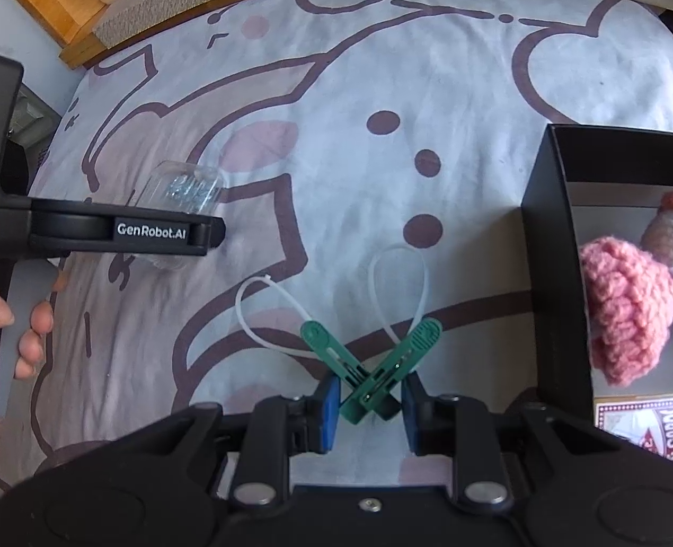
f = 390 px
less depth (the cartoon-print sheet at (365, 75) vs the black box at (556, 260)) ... the black box
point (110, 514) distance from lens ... 1.8 inches
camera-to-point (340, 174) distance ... 9.1 inches
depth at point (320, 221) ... 8.8 inches
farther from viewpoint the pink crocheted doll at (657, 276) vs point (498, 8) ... point (498, 8)
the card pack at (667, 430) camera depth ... 4.8 inches
